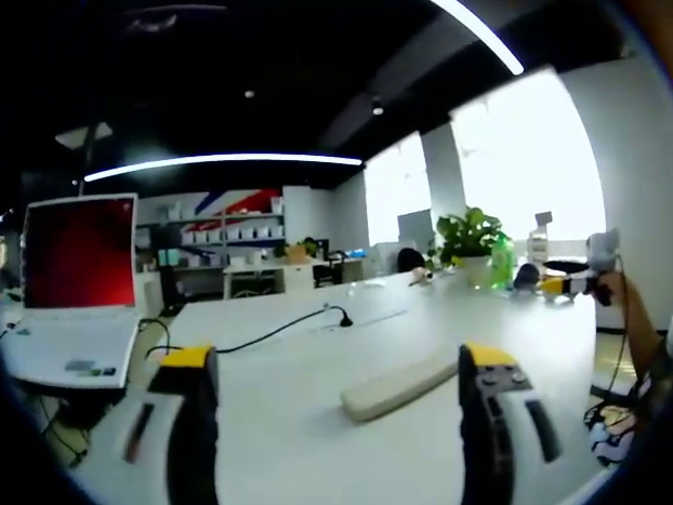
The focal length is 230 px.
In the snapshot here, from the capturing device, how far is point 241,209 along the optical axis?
4.96 m

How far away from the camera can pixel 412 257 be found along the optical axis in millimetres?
1851

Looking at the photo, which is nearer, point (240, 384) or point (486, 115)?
point (240, 384)

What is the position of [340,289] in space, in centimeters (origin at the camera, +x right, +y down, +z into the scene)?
(1.9, 18.6, 113.4)

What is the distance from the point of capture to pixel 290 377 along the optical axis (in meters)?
0.35

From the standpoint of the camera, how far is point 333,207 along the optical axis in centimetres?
581.2

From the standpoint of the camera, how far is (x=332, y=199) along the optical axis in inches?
229.00

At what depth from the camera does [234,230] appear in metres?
4.65

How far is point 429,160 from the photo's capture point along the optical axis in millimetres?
2906

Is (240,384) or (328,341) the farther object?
(328,341)

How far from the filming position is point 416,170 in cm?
335.3

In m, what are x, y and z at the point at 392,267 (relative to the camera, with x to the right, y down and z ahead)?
(0.468, 0.128, 1.858)

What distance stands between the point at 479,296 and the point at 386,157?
3.82 metres

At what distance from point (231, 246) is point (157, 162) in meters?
2.50

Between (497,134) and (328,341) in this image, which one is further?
(497,134)

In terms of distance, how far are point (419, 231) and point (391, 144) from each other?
1725 millimetres

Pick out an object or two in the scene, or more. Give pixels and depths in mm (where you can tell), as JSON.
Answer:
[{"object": "green bottle", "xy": [500, 263], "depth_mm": 748}, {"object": "white table", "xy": [300, 447]}, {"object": "black cable", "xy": [346, 320]}, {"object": "potted plant", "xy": [472, 238], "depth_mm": 861}, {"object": "open laptop", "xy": [74, 289]}, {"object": "long pale flat case", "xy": [398, 383], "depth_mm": 267}]

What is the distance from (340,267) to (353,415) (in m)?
3.62
